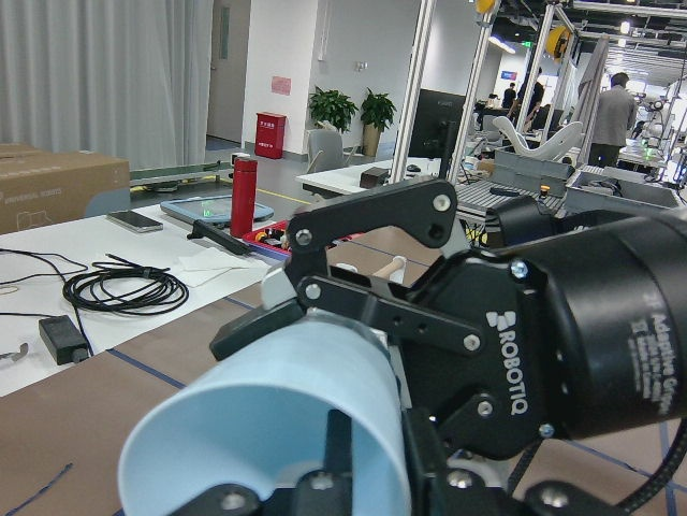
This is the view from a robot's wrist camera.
- Which of pixel (46, 284) or pixel (202, 352) is the shorter distance from the camera?
- pixel (202, 352)
- What's the depth of pixel (429, 382) in this frame?
- 18.2 cm
- What's the as-the-crow-flies distance from pixel (46, 284) to pixel (593, 310)?
- 108.6 cm
